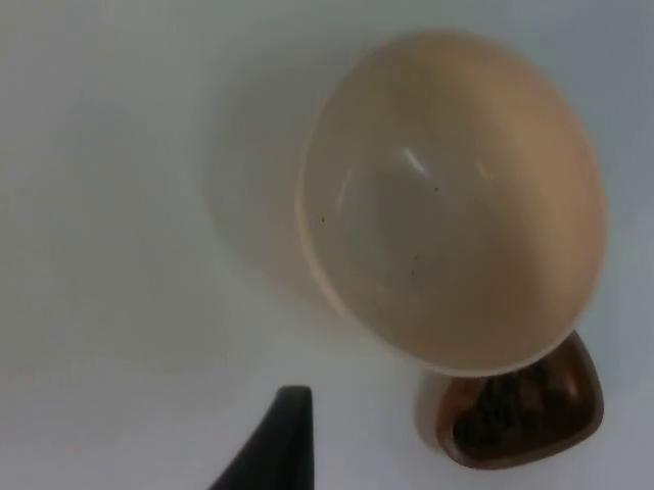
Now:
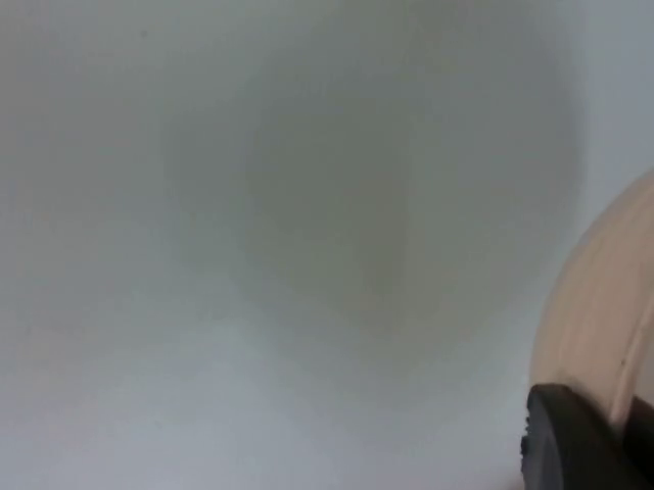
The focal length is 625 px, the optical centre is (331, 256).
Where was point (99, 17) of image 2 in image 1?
[67, 98]
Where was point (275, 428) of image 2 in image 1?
[252, 311]
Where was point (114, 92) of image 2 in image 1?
[87, 135]
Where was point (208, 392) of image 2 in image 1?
[199, 295]
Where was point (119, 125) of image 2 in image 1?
[95, 152]
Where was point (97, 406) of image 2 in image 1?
[132, 315]
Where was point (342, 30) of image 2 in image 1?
[211, 60]
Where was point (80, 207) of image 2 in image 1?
[87, 202]
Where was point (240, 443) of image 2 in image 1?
[231, 324]
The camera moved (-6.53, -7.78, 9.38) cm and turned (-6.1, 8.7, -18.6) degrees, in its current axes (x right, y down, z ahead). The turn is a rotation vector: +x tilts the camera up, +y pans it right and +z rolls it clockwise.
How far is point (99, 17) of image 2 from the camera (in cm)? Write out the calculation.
In image 1: (67, 98)
Lens distortion: small
Without the rotation = (67, 98) rotated by (6.1, -8.7, 18.6) degrees = (20, -92)
Parallax in y = -92 - 17 = -109 px
Pixels from centre = -92 - 256 = -348 px
Depth = (focal length · move down - pixels from centre · move ahead) / parallax = (625 · (-7.78) - (-348) · 9.38) / (-109) = (-4862.5 - (-3264.24)) / (-109) = -1598.26 / (-109) = 14.7 cm
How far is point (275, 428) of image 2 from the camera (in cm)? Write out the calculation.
In image 1: (252, 311)
Lens distortion: small
Without the rotation = (252, 311) rotated by (6.1, -8.7, 18.6) degrees = (152, 201)
Parallax in y = 201 - 428 = -227 px
Pixels from centre = 201 - 256 = -55 px
Depth = (focal length · move down - pixels from centre · move ahead) / parallax = (625 · (-7.78) - (-55) · 9.38) / (-227) = (-4862.5 - (-515.9)) / (-227) = -4346.6 / (-227) = 19.1 cm
